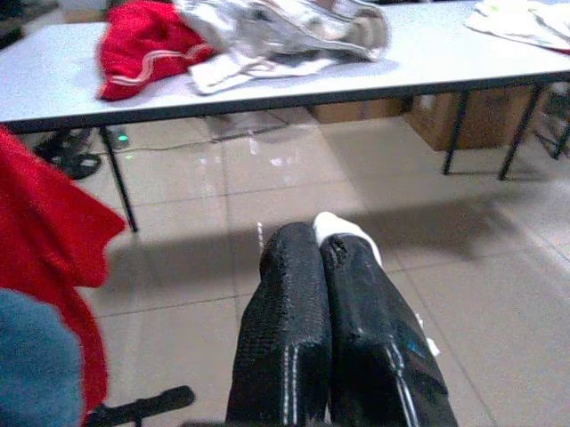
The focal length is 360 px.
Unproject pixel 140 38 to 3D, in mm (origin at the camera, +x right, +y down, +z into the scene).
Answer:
(-236, -285, 581)

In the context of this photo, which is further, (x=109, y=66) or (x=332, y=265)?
(x=109, y=66)

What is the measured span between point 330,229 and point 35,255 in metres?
0.462

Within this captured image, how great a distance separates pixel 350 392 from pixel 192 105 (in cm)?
48.3

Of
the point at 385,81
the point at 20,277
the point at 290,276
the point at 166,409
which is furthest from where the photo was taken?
the point at 166,409

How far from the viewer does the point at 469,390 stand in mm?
882

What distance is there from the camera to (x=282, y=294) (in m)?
0.066

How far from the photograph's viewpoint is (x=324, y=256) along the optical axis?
0.081 metres

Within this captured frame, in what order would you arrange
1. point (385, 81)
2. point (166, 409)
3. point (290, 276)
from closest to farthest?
point (290, 276) < point (385, 81) < point (166, 409)

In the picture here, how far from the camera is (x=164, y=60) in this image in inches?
21.62

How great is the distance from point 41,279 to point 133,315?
620 millimetres

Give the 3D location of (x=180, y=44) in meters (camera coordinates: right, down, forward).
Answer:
(-0.176, -0.282, 0.596)

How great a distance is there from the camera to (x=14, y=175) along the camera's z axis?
1.280ft

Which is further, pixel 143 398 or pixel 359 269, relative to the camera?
pixel 143 398

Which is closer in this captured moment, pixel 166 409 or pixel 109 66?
pixel 109 66

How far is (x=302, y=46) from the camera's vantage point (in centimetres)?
57.1

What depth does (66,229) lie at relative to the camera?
452mm

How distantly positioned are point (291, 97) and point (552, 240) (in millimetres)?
1257

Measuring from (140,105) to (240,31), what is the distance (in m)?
0.187

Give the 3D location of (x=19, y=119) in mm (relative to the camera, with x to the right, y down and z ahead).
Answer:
(-339, -122, 458)

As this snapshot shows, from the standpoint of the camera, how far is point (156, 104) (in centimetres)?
48.8

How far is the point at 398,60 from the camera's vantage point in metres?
0.634

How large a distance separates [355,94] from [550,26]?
0.491 m
